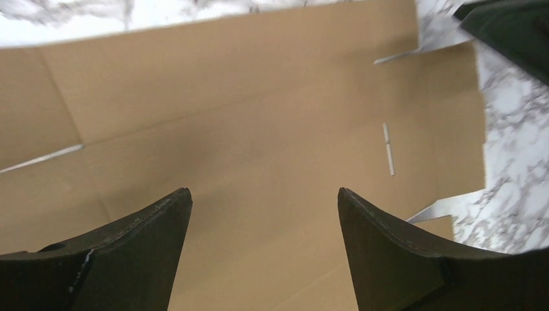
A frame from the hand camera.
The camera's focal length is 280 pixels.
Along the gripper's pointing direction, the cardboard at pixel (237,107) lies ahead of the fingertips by 9 cm.
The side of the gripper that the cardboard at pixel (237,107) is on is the left.
